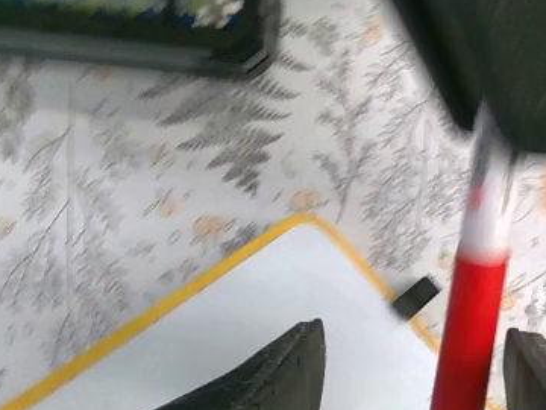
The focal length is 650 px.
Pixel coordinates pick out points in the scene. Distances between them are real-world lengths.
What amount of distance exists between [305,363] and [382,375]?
199 millimetres

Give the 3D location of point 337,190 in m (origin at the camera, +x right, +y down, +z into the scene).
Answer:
(0.039, -0.009, 0.394)

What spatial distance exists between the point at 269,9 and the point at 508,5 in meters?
0.274

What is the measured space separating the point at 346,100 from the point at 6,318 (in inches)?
9.37

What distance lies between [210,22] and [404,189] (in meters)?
0.139

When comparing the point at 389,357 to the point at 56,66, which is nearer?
the point at 389,357

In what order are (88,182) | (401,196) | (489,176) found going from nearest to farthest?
(489,176), (401,196), (88,182)

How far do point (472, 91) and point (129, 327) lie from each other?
0.201 m

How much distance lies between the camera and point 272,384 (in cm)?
10.7

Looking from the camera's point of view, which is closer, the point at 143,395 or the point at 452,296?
the point at 452,296

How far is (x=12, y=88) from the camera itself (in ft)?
1.415

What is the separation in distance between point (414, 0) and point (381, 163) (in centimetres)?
28.8

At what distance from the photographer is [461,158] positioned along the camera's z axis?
15.05 inches

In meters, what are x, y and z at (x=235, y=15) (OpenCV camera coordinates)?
(-0.017, -0.096, 0.357)

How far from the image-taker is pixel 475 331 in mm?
125

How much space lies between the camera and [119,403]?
0.253m

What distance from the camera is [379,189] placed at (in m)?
0.389

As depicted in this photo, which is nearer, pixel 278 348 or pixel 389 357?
pixel 278 348

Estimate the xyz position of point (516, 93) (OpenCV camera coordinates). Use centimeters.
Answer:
(4.1, -1.9, 10.6)

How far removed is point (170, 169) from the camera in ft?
1.350

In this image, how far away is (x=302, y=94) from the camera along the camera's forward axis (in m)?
0.402

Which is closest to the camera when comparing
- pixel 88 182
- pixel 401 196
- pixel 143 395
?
pixel 143 395

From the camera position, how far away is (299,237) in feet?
1.151
